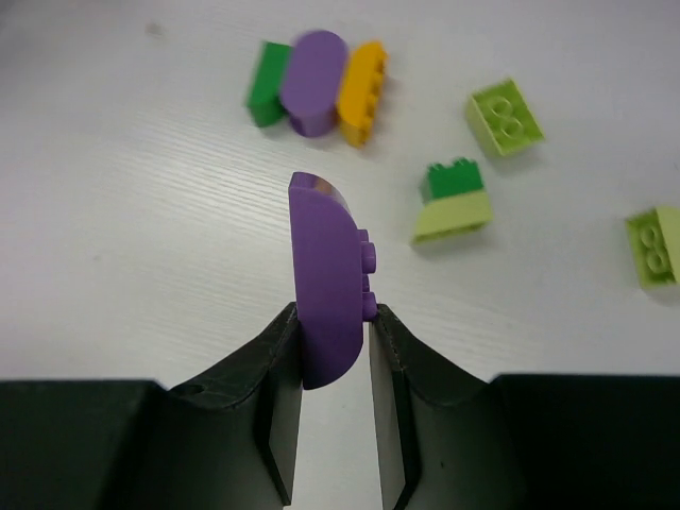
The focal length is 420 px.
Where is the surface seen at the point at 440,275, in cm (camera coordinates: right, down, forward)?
(6.8, 1.4, 27.3)

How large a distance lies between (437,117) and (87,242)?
25.8 centimetres

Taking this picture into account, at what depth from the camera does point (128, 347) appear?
0.273 meters

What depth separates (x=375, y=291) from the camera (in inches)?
10.74

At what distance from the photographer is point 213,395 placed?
6.8cm

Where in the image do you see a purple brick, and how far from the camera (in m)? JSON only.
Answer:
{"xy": [327, 266], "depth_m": 0.119}

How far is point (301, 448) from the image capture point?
257 millimetres

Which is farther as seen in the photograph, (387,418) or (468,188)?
(468,188)

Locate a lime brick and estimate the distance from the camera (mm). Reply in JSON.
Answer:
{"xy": [504, 115], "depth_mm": 270}

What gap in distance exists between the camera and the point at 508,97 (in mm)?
273

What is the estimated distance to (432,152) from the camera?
0.944 feet

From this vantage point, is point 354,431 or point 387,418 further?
point 354,431

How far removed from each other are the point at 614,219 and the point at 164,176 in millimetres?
307

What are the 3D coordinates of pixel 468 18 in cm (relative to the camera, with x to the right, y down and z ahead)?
(9.7, -17.3, 30.5)

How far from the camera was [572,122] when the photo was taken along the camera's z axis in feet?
0.943

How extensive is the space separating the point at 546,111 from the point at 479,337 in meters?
0.164

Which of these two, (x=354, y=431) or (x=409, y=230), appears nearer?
(x=354, y=431)

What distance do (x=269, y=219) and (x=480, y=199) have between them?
13.6 cm

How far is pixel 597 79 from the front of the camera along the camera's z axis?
0.292 metres
